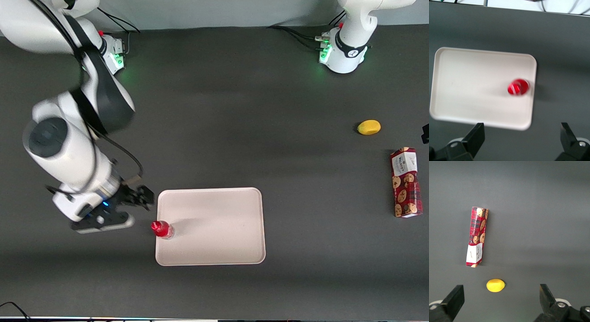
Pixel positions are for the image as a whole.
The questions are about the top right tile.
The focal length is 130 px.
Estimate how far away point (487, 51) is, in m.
0.467
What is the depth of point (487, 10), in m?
0.472
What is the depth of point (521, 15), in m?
0.466
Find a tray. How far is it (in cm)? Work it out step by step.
Location: (467, 84)
Edge pixels: (432, 83), (534, 93)
Apparent size = √((534 - 432)² + (93 - 83)²) = 102 px
Actual size ≈ 38.0 cm
Distance from the camera = focal length × actual size / apparent size = 130 × 38.0 / 102 = 48.4 cm
